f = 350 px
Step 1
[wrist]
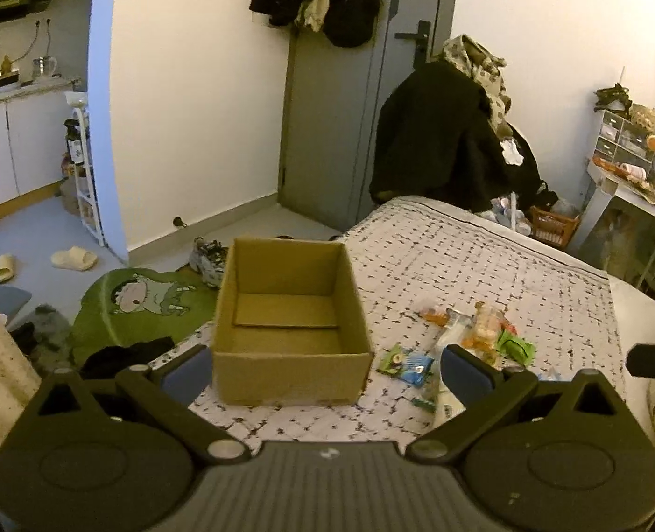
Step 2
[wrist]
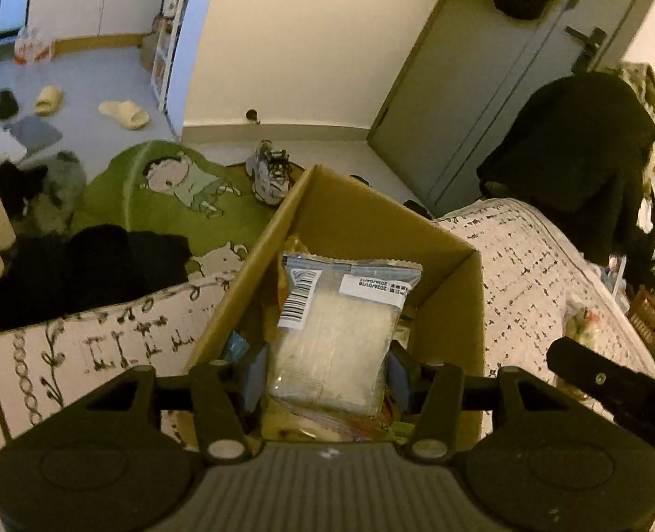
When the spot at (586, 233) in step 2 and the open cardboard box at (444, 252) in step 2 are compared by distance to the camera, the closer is the open cardboard box at (444, 252) in step 2.
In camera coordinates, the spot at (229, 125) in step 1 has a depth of 54 inches.
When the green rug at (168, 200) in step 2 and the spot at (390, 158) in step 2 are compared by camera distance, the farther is the spot at (390, 158) in step 2.
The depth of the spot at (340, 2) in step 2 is 36 inches.
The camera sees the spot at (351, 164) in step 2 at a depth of 54 inches.
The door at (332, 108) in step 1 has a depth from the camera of 57 inches.
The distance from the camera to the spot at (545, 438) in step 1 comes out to 2 inches.
